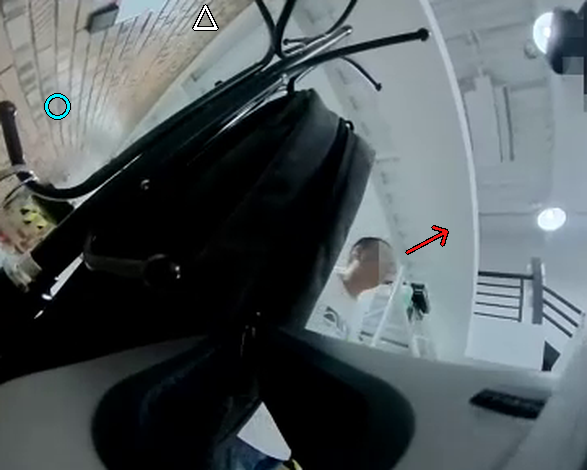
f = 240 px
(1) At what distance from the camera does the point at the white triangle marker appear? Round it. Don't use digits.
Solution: eighty-five centimetres
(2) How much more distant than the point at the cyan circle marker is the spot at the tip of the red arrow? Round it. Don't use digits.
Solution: one hundred forty-five centimetres
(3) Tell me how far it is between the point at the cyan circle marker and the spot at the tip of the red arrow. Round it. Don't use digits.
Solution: two hundred seventy-six centimetres
